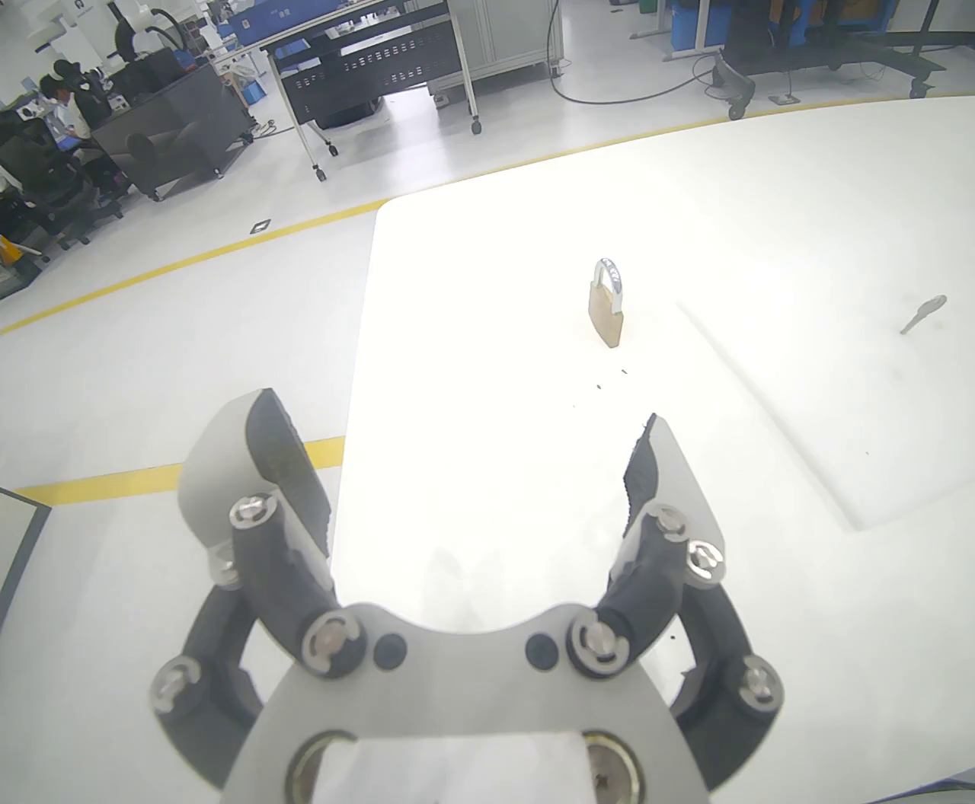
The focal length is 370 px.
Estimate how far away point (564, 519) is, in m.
0.23
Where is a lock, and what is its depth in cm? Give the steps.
Location: (606, 306)
Opposite edges: (604, 257), (606, 345)
Size in the image = sqrt((606 - 604)**2 + (345 - 257)**2) = 88 px
Physical size ~ 6.7 cm
Depth = focal length * physical size / size in the image = 370 * 6.7 / 88 = 28.2 cm
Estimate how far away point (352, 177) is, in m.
2.23
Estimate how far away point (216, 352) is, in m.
1.55
